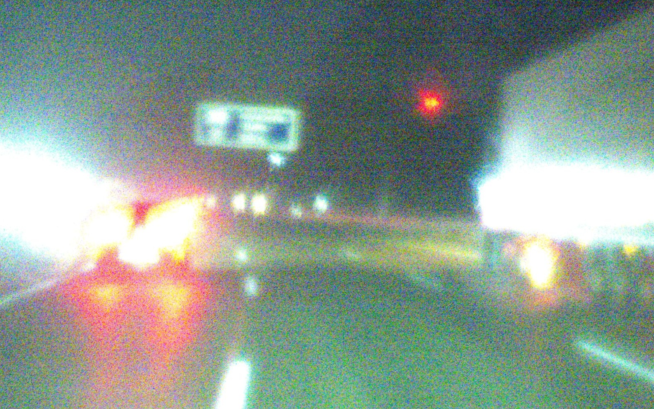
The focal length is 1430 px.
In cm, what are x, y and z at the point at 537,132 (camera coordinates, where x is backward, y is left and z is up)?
(-2576, -379, 129)

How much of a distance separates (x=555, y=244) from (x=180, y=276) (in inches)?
299

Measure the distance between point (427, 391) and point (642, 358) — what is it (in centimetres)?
289

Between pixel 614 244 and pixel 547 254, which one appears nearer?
pixel 614 244

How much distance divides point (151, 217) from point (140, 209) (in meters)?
0.28

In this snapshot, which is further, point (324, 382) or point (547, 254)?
point (547, 254)

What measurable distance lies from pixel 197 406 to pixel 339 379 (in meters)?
1.93

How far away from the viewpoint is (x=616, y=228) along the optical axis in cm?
2001

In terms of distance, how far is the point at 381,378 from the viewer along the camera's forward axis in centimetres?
1279

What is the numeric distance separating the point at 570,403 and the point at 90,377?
4.43 metres

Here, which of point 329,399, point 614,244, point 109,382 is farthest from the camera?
point 614,244

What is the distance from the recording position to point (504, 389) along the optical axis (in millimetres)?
12334

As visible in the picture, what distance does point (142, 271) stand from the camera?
27764 millimetres

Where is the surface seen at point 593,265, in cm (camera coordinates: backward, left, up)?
(-2455, -456, -104)

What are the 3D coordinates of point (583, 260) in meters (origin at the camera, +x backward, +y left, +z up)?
(-24.61, -4.40, -0.96)

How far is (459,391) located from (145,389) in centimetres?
264

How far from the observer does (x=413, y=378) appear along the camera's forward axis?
12.9 metres

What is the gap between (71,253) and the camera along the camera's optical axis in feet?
91.1

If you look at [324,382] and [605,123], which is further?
[605,123]

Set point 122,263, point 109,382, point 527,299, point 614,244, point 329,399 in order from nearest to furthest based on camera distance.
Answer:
point 329,399
point 109,382
point 614,244
point 527,299
point 122,263

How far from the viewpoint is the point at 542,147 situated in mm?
25301

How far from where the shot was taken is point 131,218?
2786 cm

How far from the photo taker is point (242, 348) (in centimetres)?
1595
